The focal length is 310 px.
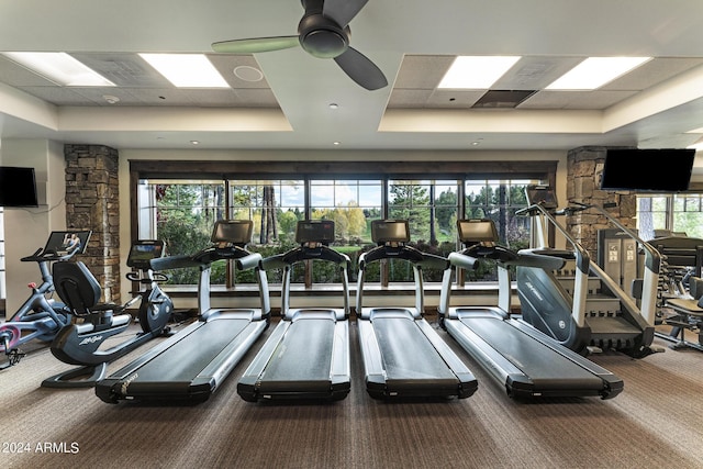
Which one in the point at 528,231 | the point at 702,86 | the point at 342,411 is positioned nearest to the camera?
the point at 342,411

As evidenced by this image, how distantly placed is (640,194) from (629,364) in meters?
4.67

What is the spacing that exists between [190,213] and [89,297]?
8.04ft

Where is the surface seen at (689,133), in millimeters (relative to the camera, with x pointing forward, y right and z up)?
(4344, 4797, 1435)

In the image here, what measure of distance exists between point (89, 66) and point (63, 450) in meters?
3.30

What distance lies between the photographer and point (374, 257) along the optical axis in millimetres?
4230

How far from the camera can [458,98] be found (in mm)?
3795

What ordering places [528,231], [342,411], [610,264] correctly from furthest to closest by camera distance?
1. [528,231]
2. [610,264]
3. [342,411]

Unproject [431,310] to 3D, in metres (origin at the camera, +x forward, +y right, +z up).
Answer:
(5.18, 1.35, -1.28)

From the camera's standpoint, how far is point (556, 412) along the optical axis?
2.39 meters

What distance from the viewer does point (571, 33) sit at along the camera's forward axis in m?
2.13

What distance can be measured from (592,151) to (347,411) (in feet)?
17.4

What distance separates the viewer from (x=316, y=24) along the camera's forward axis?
5.53 feet

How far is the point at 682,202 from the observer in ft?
21.5

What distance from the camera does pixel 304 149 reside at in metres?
5.10

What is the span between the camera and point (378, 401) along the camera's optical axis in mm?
2541

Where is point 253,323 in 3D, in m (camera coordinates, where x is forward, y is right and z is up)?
(4.08, -1.31, -1.19)

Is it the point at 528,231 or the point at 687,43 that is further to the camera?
the point at 528,231

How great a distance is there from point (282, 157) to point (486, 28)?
144 inches

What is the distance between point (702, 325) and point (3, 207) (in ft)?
28.8

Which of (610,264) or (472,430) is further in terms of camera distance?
(610,264)

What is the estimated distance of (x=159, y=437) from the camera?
2123mm

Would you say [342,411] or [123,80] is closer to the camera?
[342,411]
